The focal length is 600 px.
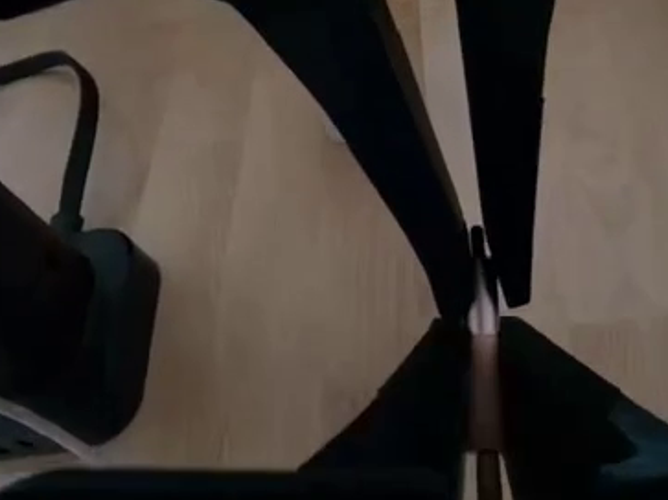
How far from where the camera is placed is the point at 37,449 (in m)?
0.22

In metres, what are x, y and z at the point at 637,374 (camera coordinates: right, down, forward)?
(0.101, 0.042, 0.187)

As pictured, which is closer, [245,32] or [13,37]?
[245,32]

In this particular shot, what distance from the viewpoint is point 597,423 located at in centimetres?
6.3

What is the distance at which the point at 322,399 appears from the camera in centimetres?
21.0

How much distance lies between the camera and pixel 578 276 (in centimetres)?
21.0

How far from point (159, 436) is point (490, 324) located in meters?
0.16

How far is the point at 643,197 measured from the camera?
0.725ft

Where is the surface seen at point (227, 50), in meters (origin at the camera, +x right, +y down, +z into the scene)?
(-0.056, -0.107, 0.328)

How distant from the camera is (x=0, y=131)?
33.1 centimetres

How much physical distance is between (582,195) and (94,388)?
191 millimetres

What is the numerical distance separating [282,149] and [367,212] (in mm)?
56

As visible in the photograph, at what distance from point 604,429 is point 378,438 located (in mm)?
25

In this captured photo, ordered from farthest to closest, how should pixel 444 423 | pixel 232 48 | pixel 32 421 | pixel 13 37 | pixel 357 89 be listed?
pixel 13 37, pixel 232 48, pixel 32 421, pixel 357 89, pixel 444 423

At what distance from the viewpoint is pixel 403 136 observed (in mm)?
89

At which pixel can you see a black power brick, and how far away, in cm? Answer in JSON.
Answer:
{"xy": [10, 346], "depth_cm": 19.3}

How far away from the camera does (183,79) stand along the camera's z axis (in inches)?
12.66

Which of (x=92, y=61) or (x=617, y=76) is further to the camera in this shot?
(x=92, y=61)
